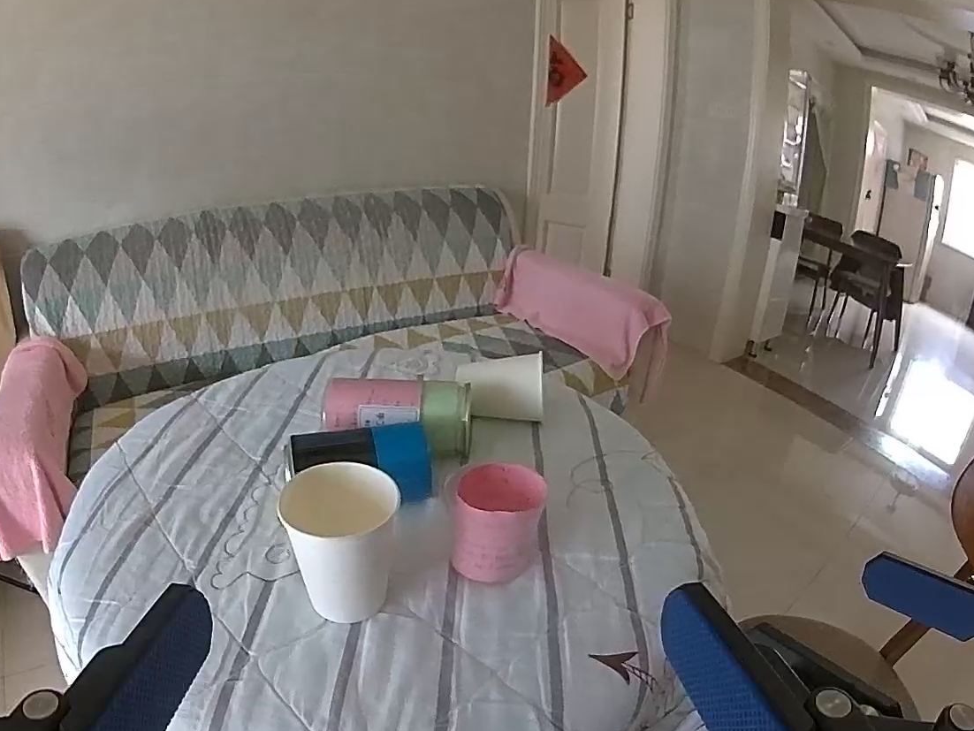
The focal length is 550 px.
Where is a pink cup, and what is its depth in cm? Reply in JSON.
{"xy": [496, 521], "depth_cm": 34.0}
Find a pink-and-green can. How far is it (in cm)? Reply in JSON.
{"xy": [401, 407], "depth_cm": 47.5}
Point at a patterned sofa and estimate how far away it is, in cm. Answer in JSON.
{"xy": [286, 274], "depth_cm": 145.8}
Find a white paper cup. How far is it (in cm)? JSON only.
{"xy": [341, 539], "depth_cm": 28.8}
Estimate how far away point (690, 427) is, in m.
1.934
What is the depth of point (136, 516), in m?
0.410
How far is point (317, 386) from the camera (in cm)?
61.5
